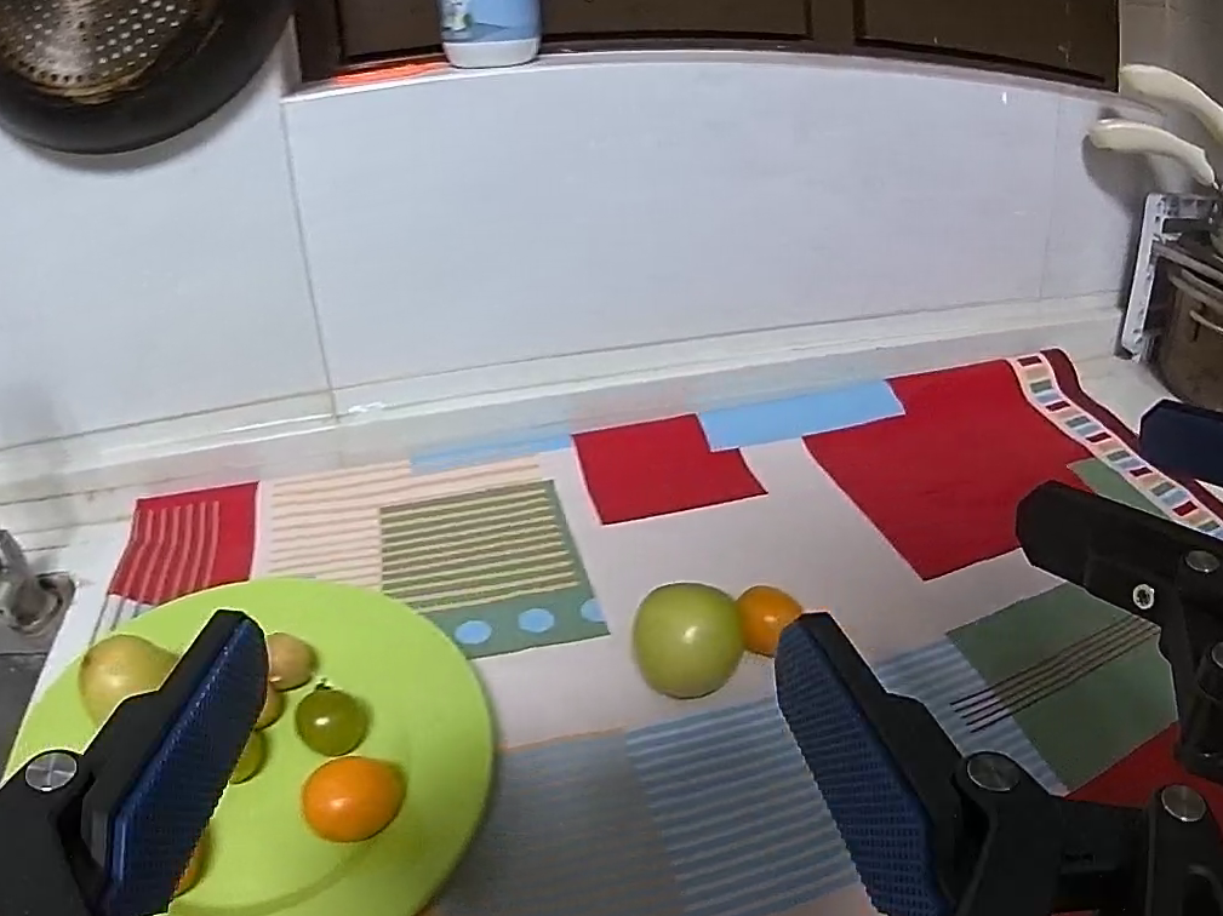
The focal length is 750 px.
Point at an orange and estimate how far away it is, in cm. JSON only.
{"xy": [350, 797], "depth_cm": 24.0}
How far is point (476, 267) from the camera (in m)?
0.453
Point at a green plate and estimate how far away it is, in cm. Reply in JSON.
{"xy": [284, 902], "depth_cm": 22.1}
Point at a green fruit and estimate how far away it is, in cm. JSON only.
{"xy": [687, 639], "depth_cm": 28.9}
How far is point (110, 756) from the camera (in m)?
0.073
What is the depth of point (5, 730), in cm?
32.2
